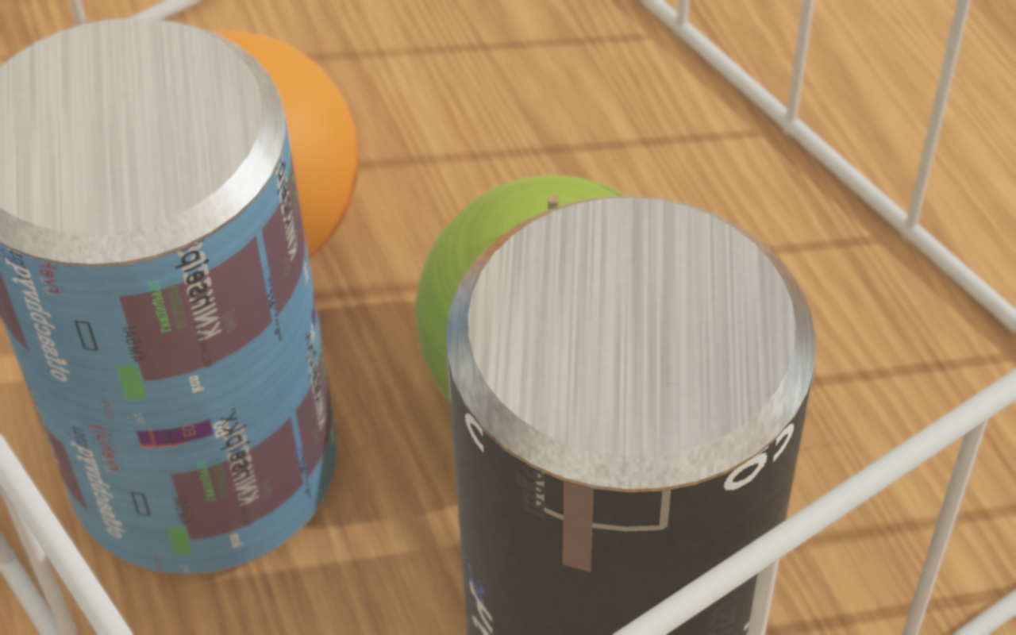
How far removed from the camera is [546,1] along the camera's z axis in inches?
21.96

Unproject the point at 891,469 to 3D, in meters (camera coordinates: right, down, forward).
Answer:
(0.066, 0.026, 0.316)

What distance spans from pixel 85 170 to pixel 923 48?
0.928 ft

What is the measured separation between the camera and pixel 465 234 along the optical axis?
16.85 inches

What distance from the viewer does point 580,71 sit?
0.539 metres

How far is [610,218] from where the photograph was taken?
1.123 ft

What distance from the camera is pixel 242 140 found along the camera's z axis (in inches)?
14.03

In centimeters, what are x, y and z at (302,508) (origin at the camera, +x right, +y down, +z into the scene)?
(-4.8, 4.5, 43.5)

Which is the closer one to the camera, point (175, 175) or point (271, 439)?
point (175, 175)

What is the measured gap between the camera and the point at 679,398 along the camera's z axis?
0.317 meters

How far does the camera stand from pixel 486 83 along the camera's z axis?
0.537 m

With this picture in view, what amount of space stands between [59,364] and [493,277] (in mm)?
98

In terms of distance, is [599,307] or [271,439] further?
[271,439]

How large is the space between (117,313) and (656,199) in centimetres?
10.5

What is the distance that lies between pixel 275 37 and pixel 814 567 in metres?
0.231

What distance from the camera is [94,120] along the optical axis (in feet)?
1.182

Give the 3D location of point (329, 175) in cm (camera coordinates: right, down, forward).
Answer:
(-4.4, -3.5, 46.1)

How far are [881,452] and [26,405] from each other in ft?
0.705

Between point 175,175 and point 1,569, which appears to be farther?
point 1,569

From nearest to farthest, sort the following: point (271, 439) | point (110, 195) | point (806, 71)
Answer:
point (110, 195) < point (271, 439) < point (806, 71)

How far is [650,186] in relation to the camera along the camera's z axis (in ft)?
1.676

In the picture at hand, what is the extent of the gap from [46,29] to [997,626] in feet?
1.061

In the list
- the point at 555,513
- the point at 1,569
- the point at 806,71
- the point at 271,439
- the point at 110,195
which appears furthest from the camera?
the point at 806,71
